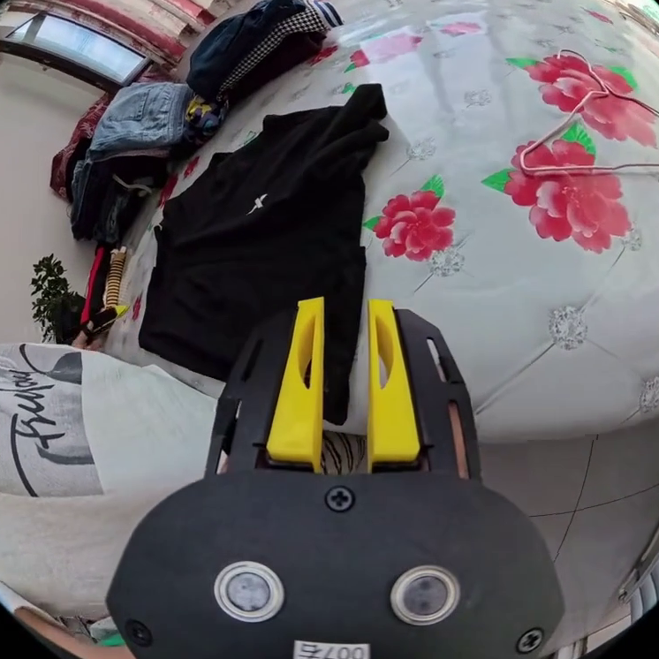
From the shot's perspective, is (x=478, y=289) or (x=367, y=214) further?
(x=367, y=214)

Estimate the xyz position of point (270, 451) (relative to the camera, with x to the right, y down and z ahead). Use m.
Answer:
(-0.016, 0.034, 0.063)

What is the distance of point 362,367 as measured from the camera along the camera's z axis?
233 millimetres

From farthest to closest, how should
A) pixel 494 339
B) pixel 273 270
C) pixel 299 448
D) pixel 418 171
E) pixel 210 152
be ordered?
pixel 210 152
pixel 273 270
pixel 418 171
pixel 494 339
pixel 299 448

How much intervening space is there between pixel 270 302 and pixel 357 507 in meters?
0.28

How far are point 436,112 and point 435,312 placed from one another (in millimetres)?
256

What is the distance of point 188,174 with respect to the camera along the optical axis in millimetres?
583

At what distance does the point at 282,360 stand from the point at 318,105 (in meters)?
0.47

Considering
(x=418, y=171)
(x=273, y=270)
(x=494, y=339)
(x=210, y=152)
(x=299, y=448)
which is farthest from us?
(x=210, y=152)

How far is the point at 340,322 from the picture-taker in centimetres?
24.6

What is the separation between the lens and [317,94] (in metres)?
0.33

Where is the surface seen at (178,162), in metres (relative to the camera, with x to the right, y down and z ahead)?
(-0.543, -0.580, 0.656)

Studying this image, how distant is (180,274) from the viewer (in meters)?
0.45

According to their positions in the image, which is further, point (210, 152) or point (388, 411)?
point (210, 152)

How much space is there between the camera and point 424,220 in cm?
21.9

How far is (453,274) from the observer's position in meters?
0.20

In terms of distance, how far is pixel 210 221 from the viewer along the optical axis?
0.42 m

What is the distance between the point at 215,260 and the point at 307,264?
204 millimetres

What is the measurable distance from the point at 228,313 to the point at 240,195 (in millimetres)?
214

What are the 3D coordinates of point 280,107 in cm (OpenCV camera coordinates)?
(-10.6, -46.6, 38.8)

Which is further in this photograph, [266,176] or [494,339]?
[266,176]

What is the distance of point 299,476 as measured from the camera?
5.2 cm

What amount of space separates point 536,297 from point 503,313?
0.03 meters
